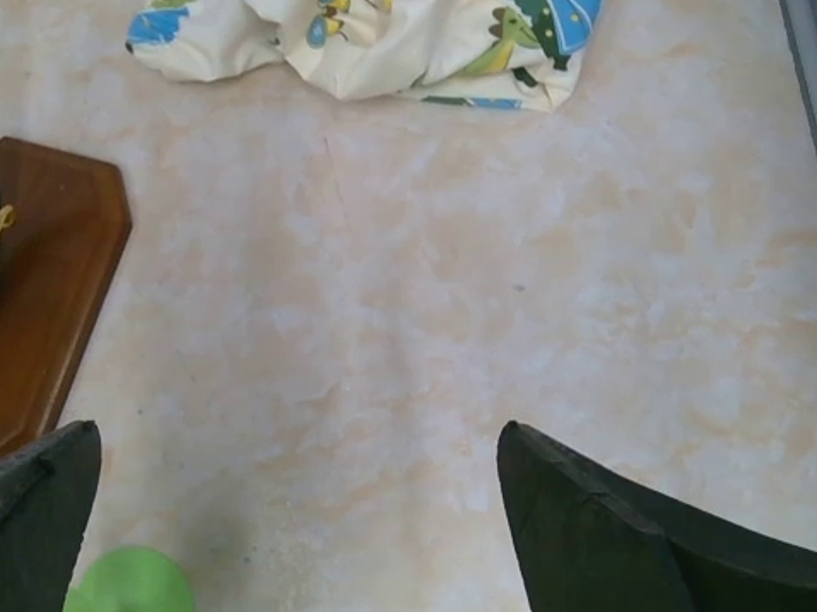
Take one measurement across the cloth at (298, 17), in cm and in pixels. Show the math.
True span ≈ 28.3 cm
Edges: (135, 17), (599, 17)
Span in the image = 599 - 135 = 464 px
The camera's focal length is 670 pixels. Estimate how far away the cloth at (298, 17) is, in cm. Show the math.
Distance from the camera = focal length * true span / span in the image = 670 * 28.3 / 464 = 40.9 cm
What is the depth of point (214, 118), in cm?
44.1
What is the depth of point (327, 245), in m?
0.411
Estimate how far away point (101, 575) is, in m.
0.392
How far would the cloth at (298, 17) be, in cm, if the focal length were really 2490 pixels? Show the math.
Distance from the camera = focal length * true span / span in the image = 2490 * 28.3 / 464 = 151.9 cm
